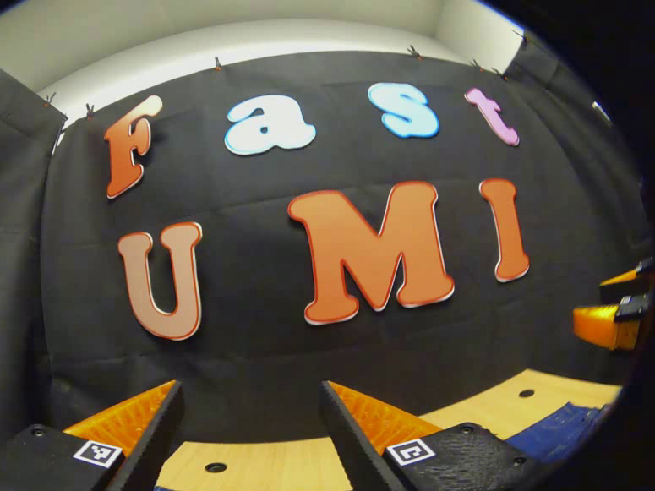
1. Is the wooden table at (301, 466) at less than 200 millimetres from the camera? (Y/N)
N
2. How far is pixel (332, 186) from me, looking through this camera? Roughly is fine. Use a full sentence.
The estimated depth of pixel (332, 186) from the camera is 604 millimetres.
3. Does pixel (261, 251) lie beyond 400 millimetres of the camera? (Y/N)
Y
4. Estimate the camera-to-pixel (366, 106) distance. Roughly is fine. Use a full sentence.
In this image, the depth of pixel (366, 106) is roughly 633 millimetres.
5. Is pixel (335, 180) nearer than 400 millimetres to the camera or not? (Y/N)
N
